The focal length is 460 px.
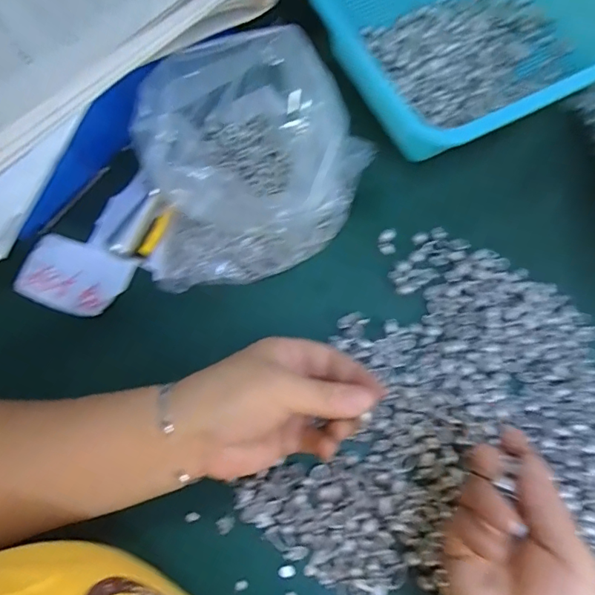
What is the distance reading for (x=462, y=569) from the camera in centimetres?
24.8

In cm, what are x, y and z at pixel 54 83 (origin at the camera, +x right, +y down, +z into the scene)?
(-15.0, -13.2, 28.6)

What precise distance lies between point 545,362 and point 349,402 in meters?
0.188

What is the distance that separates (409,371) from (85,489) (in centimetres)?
22.8

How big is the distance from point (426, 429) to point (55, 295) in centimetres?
29.4

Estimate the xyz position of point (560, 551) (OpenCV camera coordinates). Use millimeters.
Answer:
(132, 128, 232)

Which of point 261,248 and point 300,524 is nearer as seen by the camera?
point 300,524

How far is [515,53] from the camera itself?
429 millimetres

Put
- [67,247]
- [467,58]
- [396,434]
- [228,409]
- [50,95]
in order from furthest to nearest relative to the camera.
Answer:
[467,58] → [67,247] → [396,434] → [50,95] → [228,409]

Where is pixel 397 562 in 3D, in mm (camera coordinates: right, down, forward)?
(66, 176, 308)

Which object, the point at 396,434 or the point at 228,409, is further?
the point at 396,434

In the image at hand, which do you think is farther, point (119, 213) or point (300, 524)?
point (119, 213)

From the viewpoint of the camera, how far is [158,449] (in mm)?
246

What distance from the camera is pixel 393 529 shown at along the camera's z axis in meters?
0.310

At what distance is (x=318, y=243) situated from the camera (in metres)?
0.364

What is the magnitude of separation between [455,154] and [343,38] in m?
0.133

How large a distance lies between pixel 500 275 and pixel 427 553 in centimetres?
21.2

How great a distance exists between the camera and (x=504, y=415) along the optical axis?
1.099 feet

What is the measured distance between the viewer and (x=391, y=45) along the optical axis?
1.383ft

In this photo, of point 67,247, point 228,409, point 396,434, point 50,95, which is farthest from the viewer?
point 67,247

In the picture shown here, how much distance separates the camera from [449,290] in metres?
0.367

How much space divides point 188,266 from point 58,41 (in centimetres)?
16.5

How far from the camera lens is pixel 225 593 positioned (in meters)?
0.302
